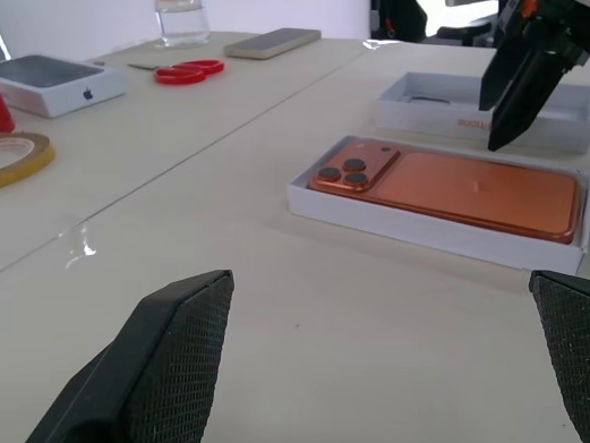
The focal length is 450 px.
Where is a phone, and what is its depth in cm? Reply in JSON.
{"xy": [523, 201], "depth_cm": 25.3}
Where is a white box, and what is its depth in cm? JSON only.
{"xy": [518, 252], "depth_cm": 23.0}
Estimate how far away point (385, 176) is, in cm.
28.4
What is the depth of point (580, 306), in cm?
8.3
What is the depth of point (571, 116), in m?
0.397
